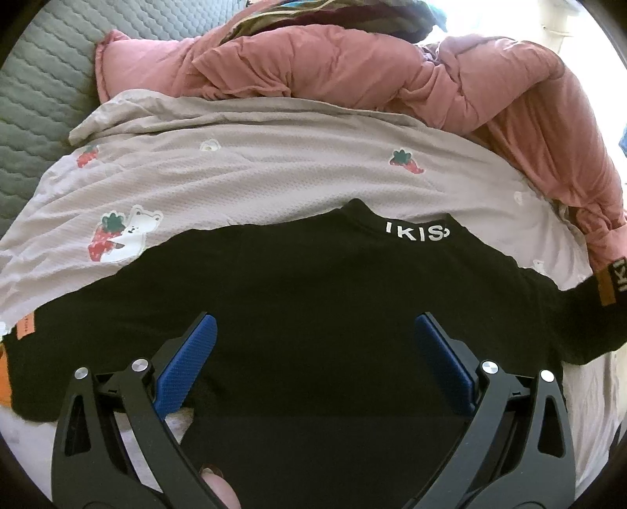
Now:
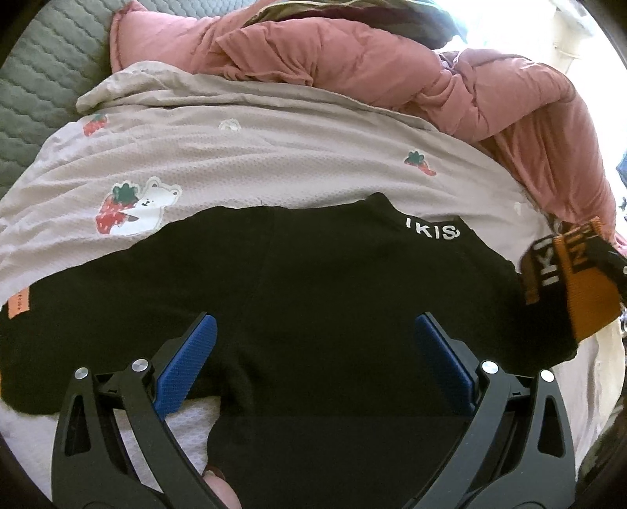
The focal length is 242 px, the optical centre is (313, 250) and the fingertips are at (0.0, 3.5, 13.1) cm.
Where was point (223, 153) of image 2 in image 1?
[202, 175]
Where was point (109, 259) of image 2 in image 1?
[100, 283]
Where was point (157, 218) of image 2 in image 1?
[139, 244]
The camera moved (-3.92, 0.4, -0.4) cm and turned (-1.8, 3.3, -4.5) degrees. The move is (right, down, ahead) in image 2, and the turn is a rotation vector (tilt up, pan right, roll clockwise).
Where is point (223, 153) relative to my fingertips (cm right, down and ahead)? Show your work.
Same point in image 1: (202, 175)
Lens distortion: too large to triangulate
Estimated depth ≈ 26.8 cm
Right of the camera ≈ -11.1 cm
Down from the camera ≈ -12.0 cm
From the fingertips = (right, down, depth) - fingertips = (-11.1, -12.0, 26.8) - (0.0, 3.5, 13.1) = (-11.1, -15.5, 13.7) cm
Is that point where the fingertips would close? no
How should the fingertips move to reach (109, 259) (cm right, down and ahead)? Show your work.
Same point in image 1: (100, 283)
Lens distortion: too large to triangulate
Estimated depth ≈ 15.7 cm
Right of the camera ≈ -18.0 cm
Down from the camera ≈ 0.8 cm
From the fingertips = (right, down, depth) - fingertips = (-18.0, 0.8, 15.7) - (0.0, 3.5, 13.1) = (-18.0, -2.7, 2.6) cm
Is that point where the fingertips would close? no
